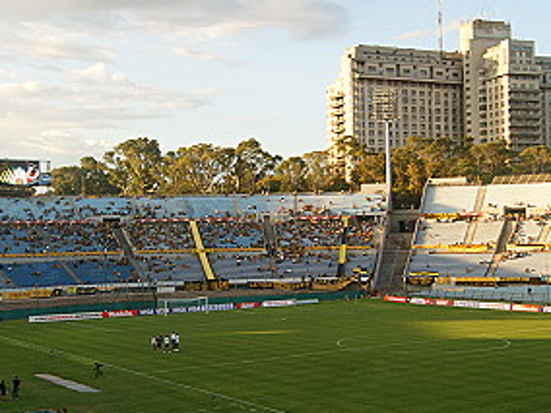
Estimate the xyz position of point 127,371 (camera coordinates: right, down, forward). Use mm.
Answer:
(-8500, 9460, 47231)

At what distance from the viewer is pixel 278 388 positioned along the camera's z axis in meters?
41.7

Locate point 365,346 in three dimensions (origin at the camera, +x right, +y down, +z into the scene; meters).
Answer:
(5.99, 9.37, 56.27)

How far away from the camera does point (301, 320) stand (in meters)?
72.9

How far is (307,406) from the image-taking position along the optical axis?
37.5m

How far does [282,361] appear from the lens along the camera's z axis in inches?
1974

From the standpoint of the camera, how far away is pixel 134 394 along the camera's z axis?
40.4m

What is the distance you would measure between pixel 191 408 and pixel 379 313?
43501mm

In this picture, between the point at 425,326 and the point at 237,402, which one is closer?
the point at 237,402

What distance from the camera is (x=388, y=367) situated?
47659 millimetres

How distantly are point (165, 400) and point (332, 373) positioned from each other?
35.6 feet

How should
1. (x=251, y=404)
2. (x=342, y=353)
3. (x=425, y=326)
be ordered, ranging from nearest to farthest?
(x=251, y=404)
(x=342, y=353)
(x=425, y=326)

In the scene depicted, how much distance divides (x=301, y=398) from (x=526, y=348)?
2104 cm

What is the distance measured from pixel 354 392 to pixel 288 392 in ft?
10.4

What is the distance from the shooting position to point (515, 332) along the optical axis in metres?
62.6

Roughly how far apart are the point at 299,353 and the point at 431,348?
8.73 metres

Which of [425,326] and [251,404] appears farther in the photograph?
[425,326]

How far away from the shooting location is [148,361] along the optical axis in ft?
166

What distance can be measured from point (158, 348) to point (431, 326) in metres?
23.3

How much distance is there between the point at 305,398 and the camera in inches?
1544

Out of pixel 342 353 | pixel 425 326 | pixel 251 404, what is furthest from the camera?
pixel 425 326

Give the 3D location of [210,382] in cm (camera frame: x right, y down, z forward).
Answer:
(-341, 927, 4349)
